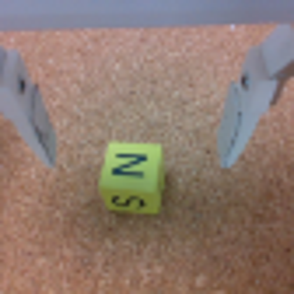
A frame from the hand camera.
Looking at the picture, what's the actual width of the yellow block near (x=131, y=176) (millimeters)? About 36 millimeters.
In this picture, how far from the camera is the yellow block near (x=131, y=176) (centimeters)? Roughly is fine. It's 22 centimeters away.
